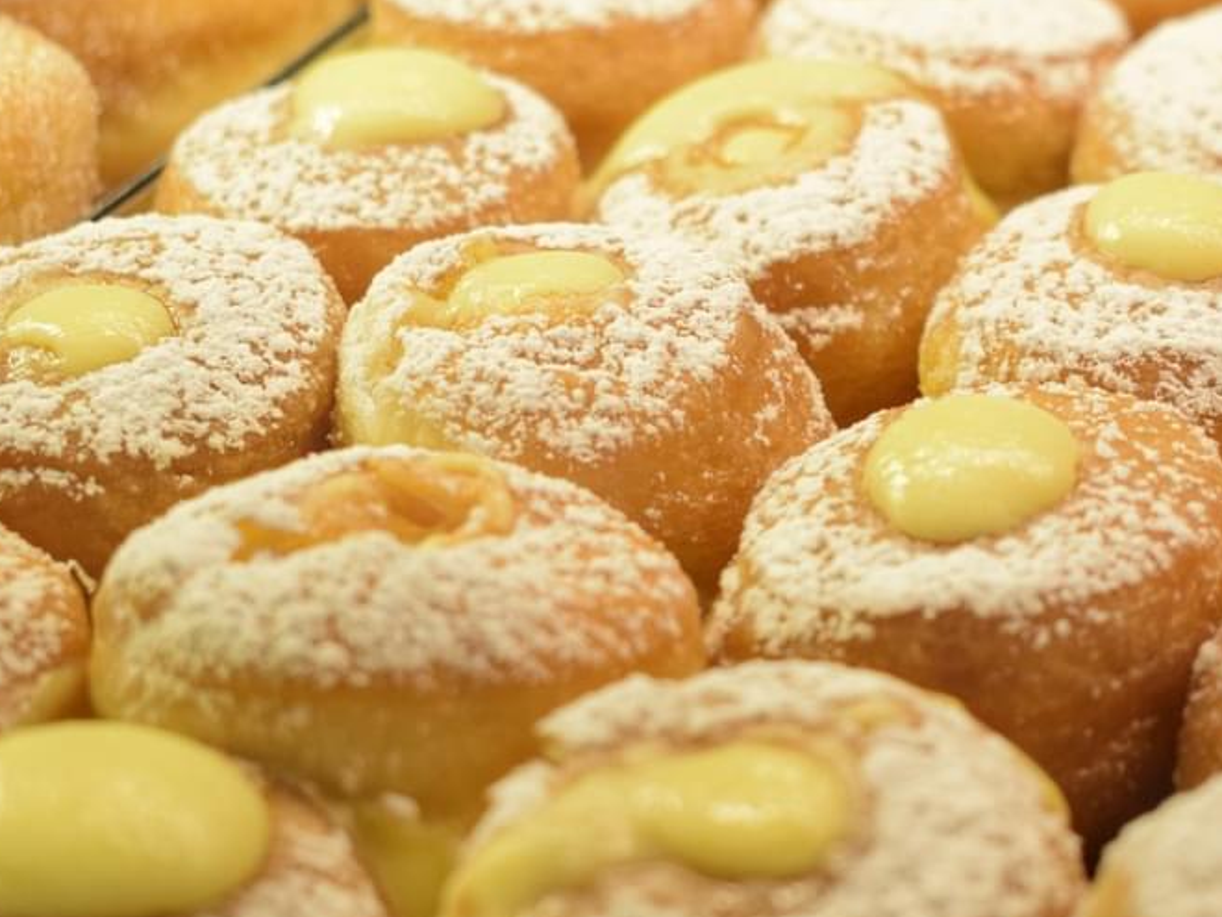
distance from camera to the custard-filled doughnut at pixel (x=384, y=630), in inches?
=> Roughly 16.2in.
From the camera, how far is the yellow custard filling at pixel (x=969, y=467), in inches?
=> Roughly 17.8in.
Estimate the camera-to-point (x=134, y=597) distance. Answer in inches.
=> Roughly 16.7in.
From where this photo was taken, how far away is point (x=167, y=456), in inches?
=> Roughly 18.5in.
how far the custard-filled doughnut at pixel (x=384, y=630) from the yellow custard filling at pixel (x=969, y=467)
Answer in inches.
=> Roughly 3.5in.
